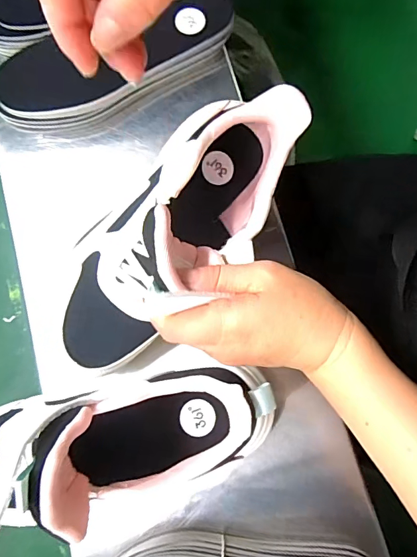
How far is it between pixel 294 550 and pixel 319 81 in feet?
4.826

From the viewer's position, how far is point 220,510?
0.330 meters

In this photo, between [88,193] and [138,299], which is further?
[88,193]

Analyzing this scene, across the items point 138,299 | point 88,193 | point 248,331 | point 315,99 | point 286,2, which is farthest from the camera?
point 315,99

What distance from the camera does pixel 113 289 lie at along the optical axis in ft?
0.963

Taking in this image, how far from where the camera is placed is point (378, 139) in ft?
5.005

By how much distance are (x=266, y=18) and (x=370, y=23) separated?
0.365 meters

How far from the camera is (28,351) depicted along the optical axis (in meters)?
0.381

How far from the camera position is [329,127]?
1508mm

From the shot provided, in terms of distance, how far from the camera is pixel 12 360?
380 mm

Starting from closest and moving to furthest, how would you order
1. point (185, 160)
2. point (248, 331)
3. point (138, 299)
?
1. point (248, 331)
2. point (185, 160)
3. point (138, 299)

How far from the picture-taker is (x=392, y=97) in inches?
58.08

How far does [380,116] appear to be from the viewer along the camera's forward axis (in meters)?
1.497

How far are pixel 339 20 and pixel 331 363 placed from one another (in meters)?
1.472

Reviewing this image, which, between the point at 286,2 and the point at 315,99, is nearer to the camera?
the point at 286,2

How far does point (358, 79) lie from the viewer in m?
1.452

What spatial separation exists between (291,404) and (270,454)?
0.042 meters

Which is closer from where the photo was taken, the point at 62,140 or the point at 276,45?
the point at 62,140

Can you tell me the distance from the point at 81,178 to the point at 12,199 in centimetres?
7.5

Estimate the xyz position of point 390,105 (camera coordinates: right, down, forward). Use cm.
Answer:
(64.3, -60.7, 148.1)

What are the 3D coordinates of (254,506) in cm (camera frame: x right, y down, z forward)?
(3.8, 18.4, 33.6)

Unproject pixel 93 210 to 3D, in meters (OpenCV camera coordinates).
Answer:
(-0.103, -0.061, 0.378)

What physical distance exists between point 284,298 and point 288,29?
55.12 inches
